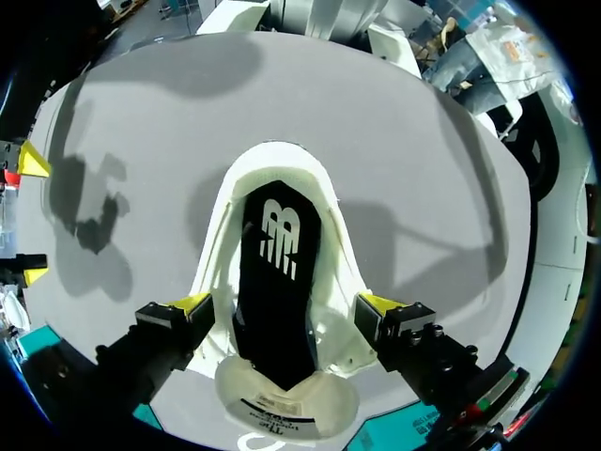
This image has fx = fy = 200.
**Would you say pixel (411, 314) is behind pixel (175, 265), depth-wise, from the camera's view?**
Nope.

**For the log: distance between pixel (160, 129) and pixel (137, 217) in cm? Number only.**
10.8

**Distance of pixel (175, 265) relative to pixel (411, 314) in cm? Number only.**
21.1

**What is the distance between the camera and pixel (272, 135) in cm? Number only.**
19.5

**Distance from pixel (272, 135) to pixel (176, 272) in cm? Number only.**
17.9

**what is distance of pixel (195, 75) to the camera
(Unit: cm) Number only.**
18.3

**Is pixel (160, 129) less than 10 cm from the camera?**
Nope.

